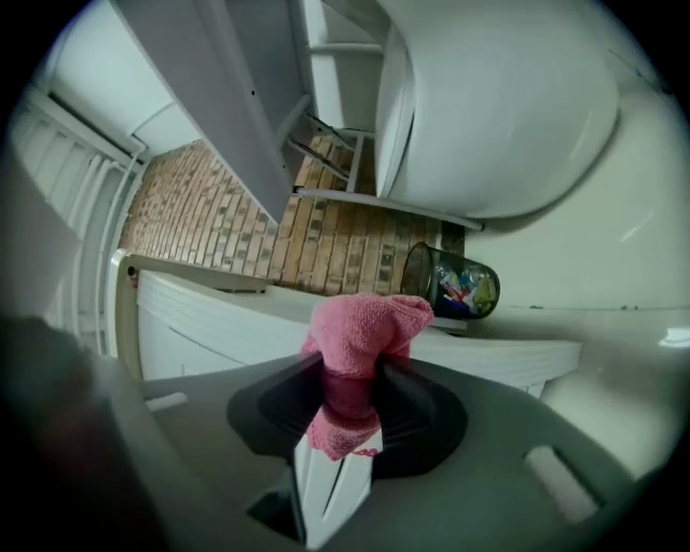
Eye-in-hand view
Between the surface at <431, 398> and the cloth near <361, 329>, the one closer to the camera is the surface at <431, 398>.
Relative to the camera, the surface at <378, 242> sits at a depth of 63.4cm.
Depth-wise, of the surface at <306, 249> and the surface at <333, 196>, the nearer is the surface at <333, 196>.
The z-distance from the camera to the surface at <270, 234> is 63.8cm.
